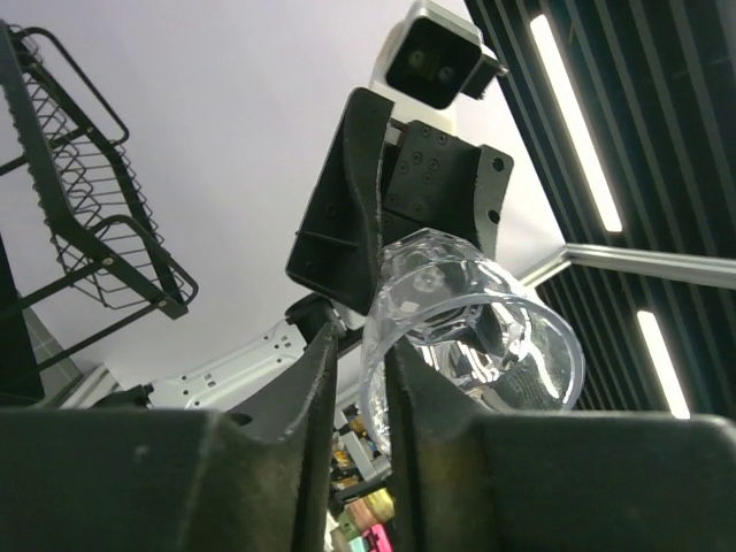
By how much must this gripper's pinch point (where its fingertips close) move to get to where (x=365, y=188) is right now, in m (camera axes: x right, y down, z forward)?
(0.002, -0.058, 0.048)

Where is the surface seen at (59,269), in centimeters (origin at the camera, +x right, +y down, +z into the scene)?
(-50.9, -1.5, 73.4)

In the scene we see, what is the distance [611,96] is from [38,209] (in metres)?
2.223

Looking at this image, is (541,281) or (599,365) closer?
(541,281)

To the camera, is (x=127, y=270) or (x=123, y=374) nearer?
(x=127, y=270)

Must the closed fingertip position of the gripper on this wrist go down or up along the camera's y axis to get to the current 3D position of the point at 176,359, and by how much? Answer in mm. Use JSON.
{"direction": "down", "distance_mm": 129}

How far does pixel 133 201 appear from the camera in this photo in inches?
22.22

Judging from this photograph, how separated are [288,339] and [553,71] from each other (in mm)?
2220

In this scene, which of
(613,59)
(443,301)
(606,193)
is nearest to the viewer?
(443,301)

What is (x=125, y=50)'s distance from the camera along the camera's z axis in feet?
2.335

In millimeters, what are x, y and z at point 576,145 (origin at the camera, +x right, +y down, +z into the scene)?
(1079, -691, 2329)

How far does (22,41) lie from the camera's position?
43.9 cm

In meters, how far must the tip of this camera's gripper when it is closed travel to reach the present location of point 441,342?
0.028

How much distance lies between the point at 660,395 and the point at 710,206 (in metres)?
1.736

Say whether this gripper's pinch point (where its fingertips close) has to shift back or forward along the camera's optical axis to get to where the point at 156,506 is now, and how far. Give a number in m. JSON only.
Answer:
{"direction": "back", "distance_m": 0.112}

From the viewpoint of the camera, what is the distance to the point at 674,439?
34 mm

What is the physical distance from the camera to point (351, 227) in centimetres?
20.0

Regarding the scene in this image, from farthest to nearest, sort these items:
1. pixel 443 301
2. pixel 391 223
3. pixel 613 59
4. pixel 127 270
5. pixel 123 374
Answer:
pixel 613 59, pixel 123 374, pixel 127 270, pixel 391 223, pixel 443 301

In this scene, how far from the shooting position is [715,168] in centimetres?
190.0

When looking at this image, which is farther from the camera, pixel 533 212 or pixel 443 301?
pixel 533 212

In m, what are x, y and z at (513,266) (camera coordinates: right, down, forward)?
(0.314, -0.027, 0.981)

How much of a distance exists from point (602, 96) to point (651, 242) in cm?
79.5

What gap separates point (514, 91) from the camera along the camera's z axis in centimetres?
264.2

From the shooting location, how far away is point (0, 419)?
0.035m

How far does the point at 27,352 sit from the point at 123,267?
231mm

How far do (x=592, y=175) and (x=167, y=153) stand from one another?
2.233 meters

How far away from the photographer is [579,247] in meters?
0.977
